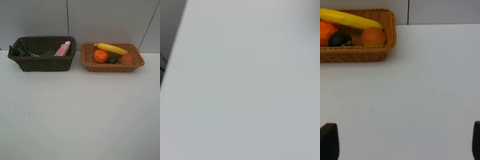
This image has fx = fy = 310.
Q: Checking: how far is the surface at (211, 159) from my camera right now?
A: 48.7 cm
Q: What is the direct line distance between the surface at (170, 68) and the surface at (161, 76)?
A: 63.1 cm
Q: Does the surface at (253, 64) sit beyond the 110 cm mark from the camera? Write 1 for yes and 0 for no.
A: 0
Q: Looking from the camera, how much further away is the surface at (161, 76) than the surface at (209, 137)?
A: 69.0 cm
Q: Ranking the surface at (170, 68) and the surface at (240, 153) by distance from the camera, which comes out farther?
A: the surface at (170, 68)
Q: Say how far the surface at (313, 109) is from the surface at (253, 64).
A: 13.3 cm
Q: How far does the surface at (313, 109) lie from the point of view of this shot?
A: 50.7 cm
